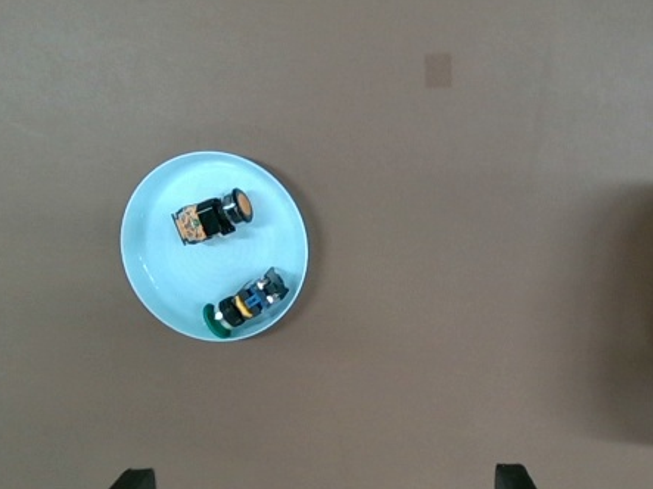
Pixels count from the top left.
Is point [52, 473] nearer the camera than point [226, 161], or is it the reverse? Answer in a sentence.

In this photo, of point [52, 473] and point [226, 161], the one closer to the camera is point [226, 161].

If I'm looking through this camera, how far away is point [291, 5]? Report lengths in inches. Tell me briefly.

The camera sees point [291, 5] at a depth of 20.9 inches.

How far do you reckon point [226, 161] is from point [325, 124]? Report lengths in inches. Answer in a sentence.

The vector from point [226, 161] to point [325, 124] has a length of 4.0 inches.

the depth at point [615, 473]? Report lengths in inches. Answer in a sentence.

Relative to the camera, point [615, 473] sits at a depth of 21.5 inches.

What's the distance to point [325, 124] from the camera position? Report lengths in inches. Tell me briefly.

Point [325, 124] sits 21.3 inches from the camera.

